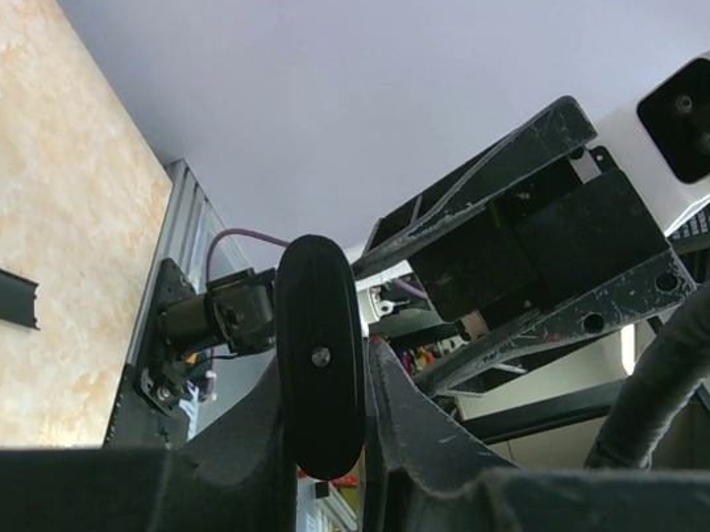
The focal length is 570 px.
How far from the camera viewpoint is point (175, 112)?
31.27 inches

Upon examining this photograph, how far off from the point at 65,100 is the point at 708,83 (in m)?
0.581

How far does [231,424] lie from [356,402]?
0.070 feet

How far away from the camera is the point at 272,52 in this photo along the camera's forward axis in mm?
751

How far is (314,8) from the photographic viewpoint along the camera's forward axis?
28.37 inches

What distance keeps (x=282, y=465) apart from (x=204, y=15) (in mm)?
729

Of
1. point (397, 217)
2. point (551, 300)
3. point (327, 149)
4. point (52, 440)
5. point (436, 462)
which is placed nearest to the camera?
point (436, 462)

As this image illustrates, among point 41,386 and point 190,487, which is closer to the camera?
point 190,487

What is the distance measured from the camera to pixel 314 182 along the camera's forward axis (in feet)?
2.930

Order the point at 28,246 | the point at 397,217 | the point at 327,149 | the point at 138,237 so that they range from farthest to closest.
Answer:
1. the point at 327,149
2. the point at 138,237
3. the point at 28,246
4. the point at 397,217

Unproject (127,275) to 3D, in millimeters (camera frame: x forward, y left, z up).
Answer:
(602, 245, -11)

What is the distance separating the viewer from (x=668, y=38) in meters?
0.790

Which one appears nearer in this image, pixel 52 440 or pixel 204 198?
pixel 52 440

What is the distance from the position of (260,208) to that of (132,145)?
253mm

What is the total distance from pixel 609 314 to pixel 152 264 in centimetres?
55.4

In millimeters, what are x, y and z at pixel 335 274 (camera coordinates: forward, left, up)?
(96, 3, -1)

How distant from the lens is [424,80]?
2.615 feet

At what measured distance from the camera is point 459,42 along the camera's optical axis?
2.513 feet

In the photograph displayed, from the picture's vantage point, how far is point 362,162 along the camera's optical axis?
0.878 metres

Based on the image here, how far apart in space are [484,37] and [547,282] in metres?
0.609

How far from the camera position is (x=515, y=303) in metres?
0.256

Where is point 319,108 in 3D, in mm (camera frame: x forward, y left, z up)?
(811, 51, 223)

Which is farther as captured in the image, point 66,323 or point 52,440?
point 66,323
